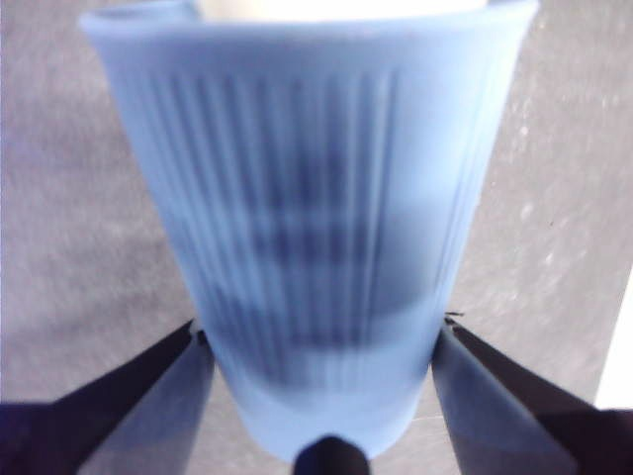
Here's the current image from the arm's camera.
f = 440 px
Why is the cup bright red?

It isn't red; it's blue.

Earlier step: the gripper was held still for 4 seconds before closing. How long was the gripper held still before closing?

The gripper was held still for 4 seconds.

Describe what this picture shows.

A blue, ribbed cup sits between dark gripper fingers above a mottled grey surface.

Depth of the spot at pixel (521,206) from the viewer, in millimetres? Answer in JSON.

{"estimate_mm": 377}

How much further from the camera does the spot at pixel (609,100) appear to be than the cup @ (317,227), in millimetres? Answer in JSON.

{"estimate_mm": 360}

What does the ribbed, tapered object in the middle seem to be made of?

Probably plastic

